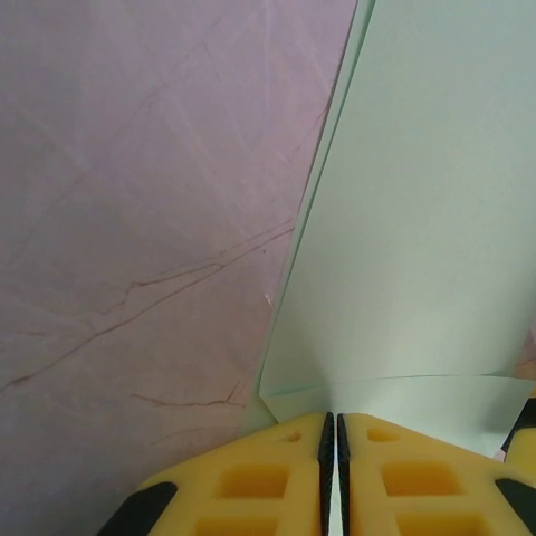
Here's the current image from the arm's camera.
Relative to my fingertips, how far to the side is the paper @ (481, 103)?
Approximately 3.1 cm right.

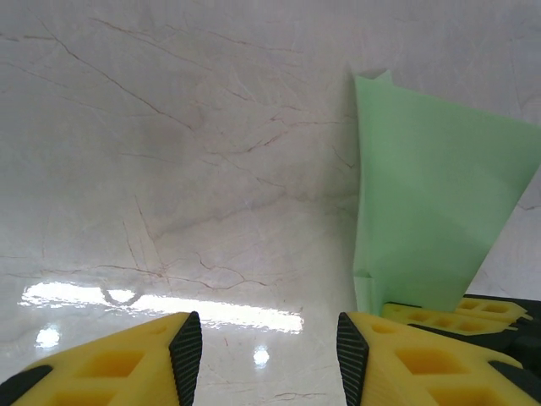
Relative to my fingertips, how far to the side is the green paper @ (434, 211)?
Approximately 8.9 cm right.

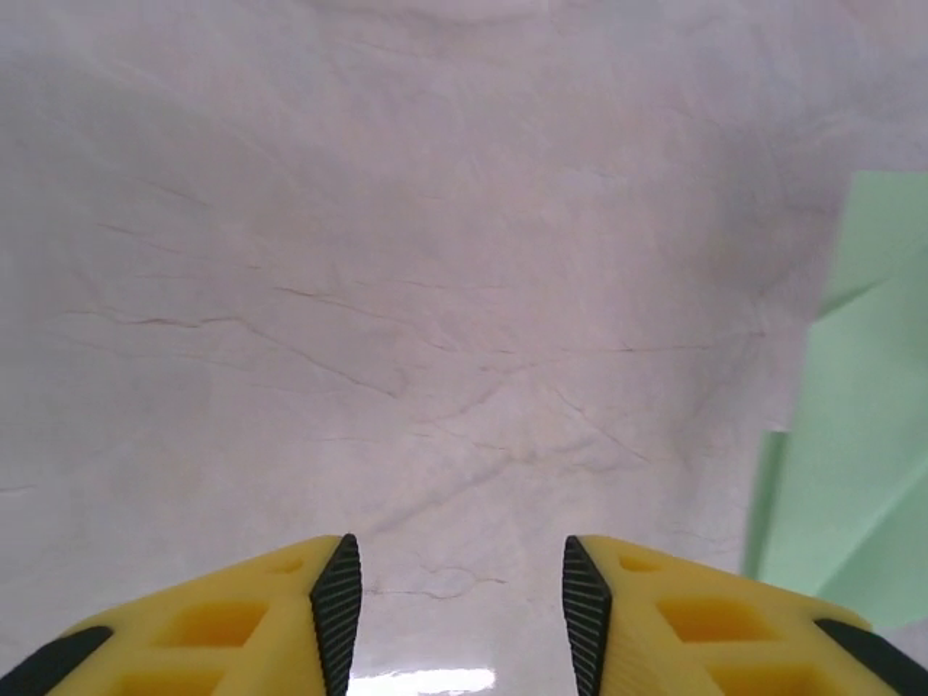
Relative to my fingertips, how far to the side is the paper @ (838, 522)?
Approximately 14.0 cm right.

